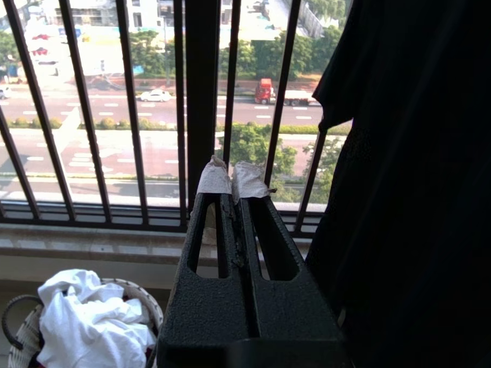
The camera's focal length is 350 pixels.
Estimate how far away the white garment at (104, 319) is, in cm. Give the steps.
Real size ≈ 27.9 cm
Endpoints: (41, 318), (149, 320)
Size in pixels = √((149 - 41)² + (320 - 318)²) = 108 px
Distance from the camera = focal length × real size / size in pixels = 350 × 27.9 / 108 = 90.4 cm
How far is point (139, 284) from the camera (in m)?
1.321
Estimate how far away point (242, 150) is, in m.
1.060
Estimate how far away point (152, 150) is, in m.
1.088
